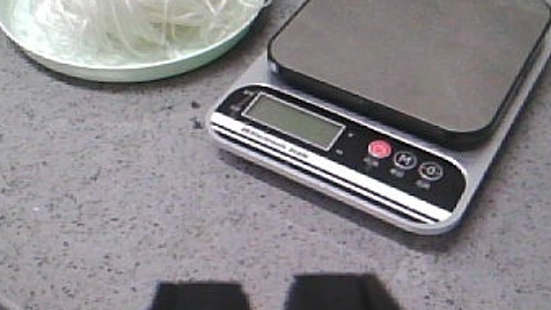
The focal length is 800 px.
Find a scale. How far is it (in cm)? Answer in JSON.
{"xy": [382, 100], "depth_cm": 43.2}
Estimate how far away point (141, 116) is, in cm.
47.4
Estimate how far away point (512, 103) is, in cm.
44.7
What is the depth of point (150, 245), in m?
0.405
